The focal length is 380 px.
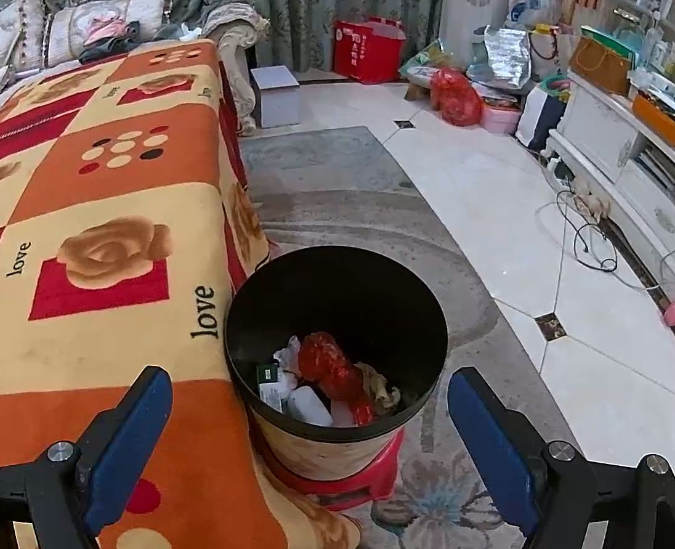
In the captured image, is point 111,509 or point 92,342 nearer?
point 111,509

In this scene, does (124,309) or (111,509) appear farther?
(124,309)

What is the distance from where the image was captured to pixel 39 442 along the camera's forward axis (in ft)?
0.70

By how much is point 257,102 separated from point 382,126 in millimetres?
564

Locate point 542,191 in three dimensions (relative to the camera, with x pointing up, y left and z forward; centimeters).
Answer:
(33.4, -85.4, 138.8)

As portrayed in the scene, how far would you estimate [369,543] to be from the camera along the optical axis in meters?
0.58

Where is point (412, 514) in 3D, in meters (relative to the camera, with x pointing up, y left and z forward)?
(-0.460, -0.154, 0.621)

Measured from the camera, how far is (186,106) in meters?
0.60

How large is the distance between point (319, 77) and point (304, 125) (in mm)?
660

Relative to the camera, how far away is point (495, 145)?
160.7cm

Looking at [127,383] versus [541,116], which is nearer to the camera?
[127,383]

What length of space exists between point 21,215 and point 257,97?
127.8 cm

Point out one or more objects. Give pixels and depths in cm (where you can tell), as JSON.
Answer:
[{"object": "red stool", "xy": [350, 485]}, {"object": "black trash bin", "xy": [239, 325], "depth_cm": 34.7}, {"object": "white TV cabinet", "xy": [670, 214]}, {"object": "red crumpled wrapper", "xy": [332, 368], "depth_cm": 42.9}]

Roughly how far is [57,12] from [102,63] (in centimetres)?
99.1

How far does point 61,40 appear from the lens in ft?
3.81

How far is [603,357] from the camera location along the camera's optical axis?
2.908 ft

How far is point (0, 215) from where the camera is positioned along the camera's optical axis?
1.279 ft

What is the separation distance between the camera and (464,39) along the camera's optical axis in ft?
5.98
